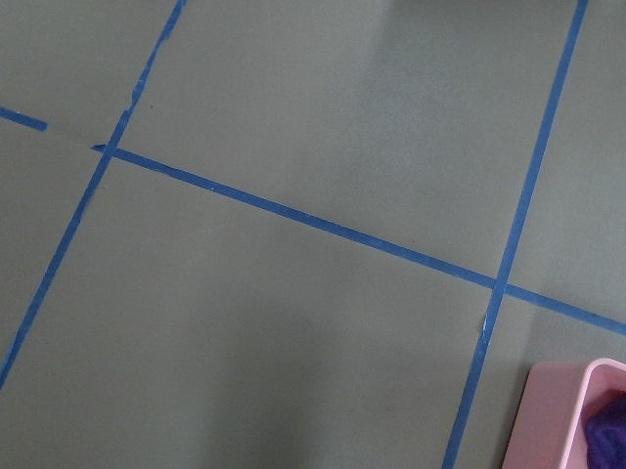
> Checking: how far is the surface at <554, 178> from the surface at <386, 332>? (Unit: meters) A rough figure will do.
~0.22 meters
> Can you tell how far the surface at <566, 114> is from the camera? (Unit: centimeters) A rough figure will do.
45 centimeters from the camera.
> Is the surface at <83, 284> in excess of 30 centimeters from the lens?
Yes.
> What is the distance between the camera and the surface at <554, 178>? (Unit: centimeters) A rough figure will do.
44 centimeters, roughly.
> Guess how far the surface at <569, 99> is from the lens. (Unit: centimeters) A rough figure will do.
Its depth is about 45 centimeters.
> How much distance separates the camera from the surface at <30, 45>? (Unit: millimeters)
Roughly 477 millimeters.
